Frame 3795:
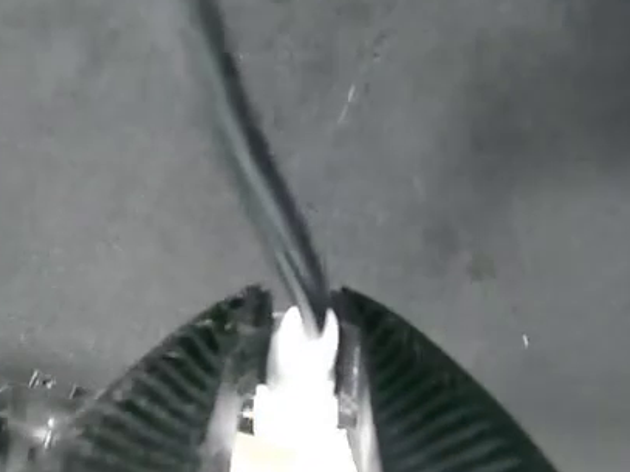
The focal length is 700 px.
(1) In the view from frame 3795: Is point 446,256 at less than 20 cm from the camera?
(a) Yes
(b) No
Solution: (a) Yes
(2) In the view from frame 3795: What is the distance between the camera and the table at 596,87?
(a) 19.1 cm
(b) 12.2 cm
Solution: (b) 12.2 cm
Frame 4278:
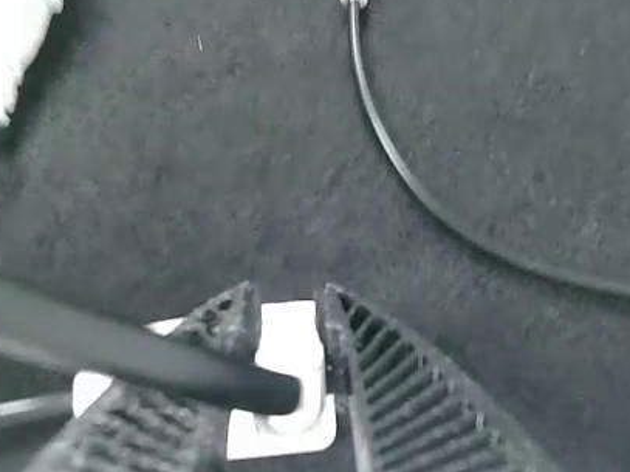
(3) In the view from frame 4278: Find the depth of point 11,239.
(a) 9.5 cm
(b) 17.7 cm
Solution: (b) 17.7 cm
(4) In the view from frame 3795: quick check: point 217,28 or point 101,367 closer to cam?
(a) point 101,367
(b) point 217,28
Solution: (b) point 217,28
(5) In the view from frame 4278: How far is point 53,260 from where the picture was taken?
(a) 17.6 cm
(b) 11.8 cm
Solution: (a) 17.6 cm
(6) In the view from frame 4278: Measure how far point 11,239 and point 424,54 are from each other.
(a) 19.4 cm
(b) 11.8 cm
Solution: (b) 11.8 cm
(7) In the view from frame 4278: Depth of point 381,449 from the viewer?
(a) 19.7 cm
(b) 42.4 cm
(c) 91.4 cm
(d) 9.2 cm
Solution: (d) 9.2 cm
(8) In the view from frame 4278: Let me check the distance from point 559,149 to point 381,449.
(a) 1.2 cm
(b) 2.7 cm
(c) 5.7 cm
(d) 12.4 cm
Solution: (d) 12.4 cm
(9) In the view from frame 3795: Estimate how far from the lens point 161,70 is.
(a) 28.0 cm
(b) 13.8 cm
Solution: (b) 13.8 cm
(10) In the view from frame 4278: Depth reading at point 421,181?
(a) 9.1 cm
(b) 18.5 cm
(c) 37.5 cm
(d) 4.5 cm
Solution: (b) 18.5 cm
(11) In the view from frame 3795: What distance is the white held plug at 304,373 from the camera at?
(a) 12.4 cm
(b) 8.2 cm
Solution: (a) 12.4 cm
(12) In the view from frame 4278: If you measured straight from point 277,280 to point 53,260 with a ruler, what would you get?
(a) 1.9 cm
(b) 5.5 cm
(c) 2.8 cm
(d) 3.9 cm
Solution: (b) 5.5 cm
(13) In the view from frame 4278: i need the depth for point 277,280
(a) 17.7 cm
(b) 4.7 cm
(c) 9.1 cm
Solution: (a) 17.7 cm
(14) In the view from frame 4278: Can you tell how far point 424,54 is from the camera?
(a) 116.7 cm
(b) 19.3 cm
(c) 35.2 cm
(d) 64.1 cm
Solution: (b) 19.3 cm
